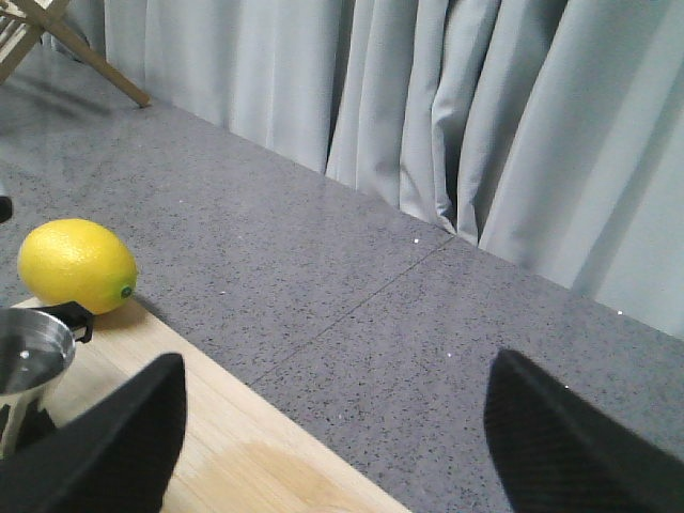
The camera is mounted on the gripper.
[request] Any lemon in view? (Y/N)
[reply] Y.
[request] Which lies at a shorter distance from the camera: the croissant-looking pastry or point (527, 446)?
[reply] Not visible.
